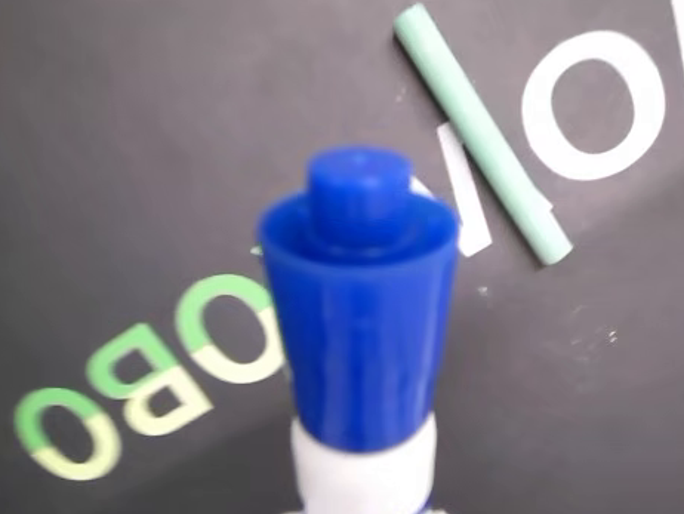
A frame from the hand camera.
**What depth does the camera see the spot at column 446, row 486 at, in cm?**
The distance from the camera to the spot at column 446, row 486 is 18.3 centimeters.

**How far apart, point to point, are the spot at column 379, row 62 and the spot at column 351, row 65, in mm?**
A string stretched from the spot at column 379, row 62 to the spot at column 351, row 65 would measure 8 millimeters.

